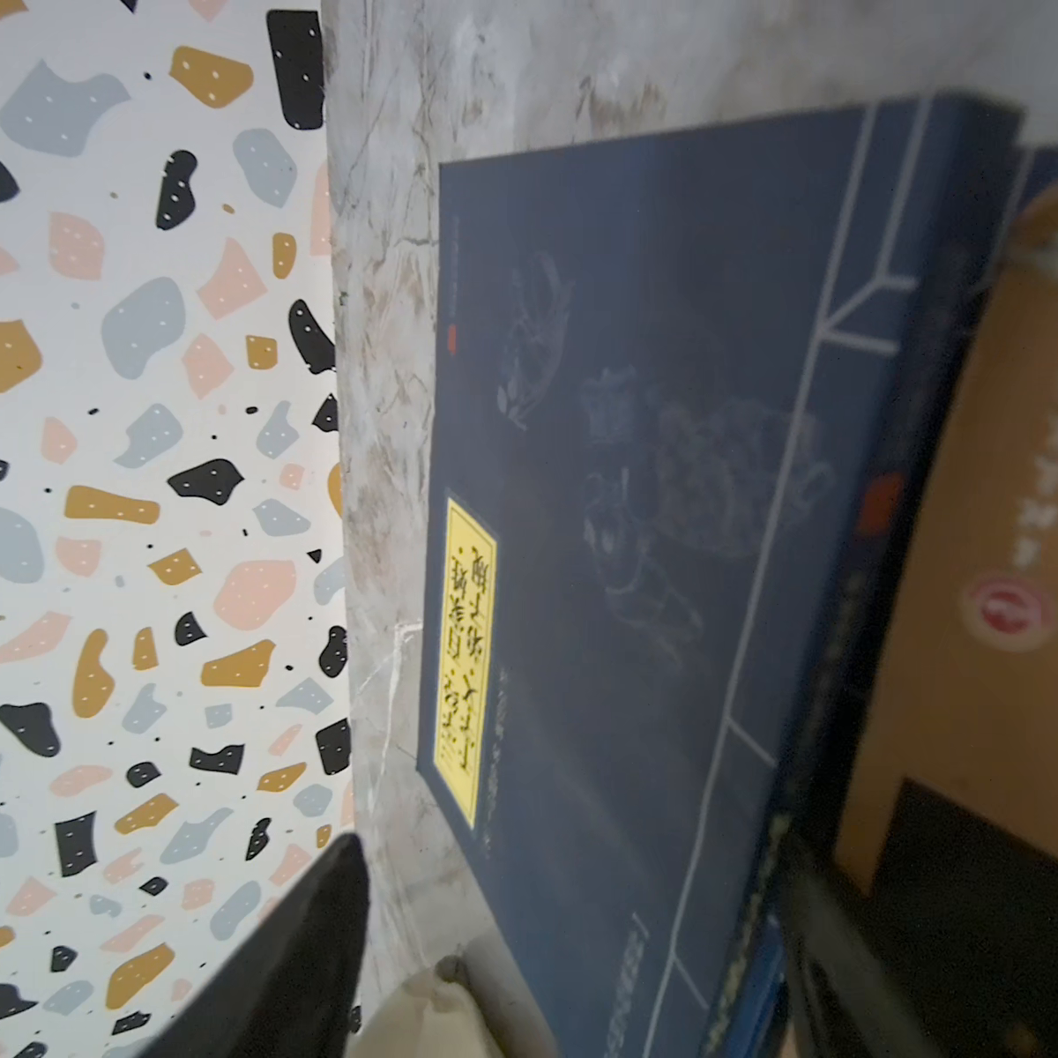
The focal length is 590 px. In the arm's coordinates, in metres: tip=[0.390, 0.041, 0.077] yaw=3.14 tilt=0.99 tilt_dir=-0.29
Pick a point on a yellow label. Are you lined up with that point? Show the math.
Yellow label: pixel (464, 657)
Where the gripper would land if lowered vertically: (656, 820)
Offset right in the picture ~ -0.078 m
Offset up in the picture ~ 0.000 m
Picture right, in the arm's axes = (cos(yaw), sin(yaw)) = (cos(3.14), sin(3.14)) = (-1.000, 0.002)
Picture up, in the arm's axes = (-sin(yaw), cos(yaw)) = (-0.002, -1.000)
Move = offset right * picture right + offset up * picture up = -0.078 * (-1.000, 0.002) + 0.000 * (-0.002, -1.000) = (0.078, 0.000) m
Goal = tip + move = (0.390, 0.041) + (0.078, 0.000) = (0.468, 0.041) m
Length of the move = sqrt(0.078**2 + 0.000**2) = 0.078 m
Lined up (within 0.02 m)? 0.078 >= 0.02, so no
